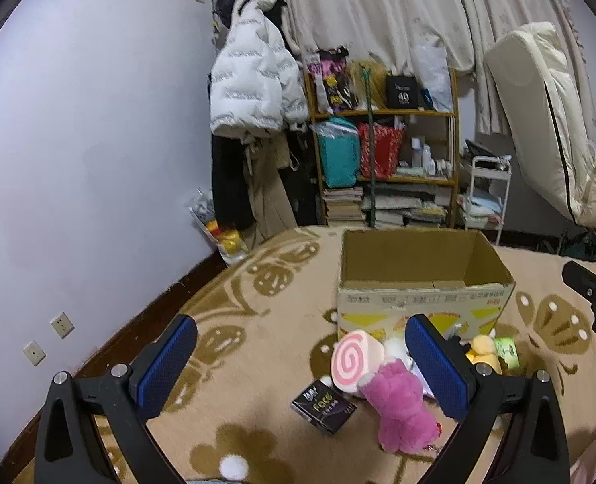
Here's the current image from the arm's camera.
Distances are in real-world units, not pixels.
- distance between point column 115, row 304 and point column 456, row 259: 121.5cm
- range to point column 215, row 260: 139.5cm
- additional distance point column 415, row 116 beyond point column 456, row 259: 74.9cm
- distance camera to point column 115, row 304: 85.5cm
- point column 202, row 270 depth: 131.4cm
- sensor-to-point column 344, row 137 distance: 100.9cm
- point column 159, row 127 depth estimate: 95.4cm
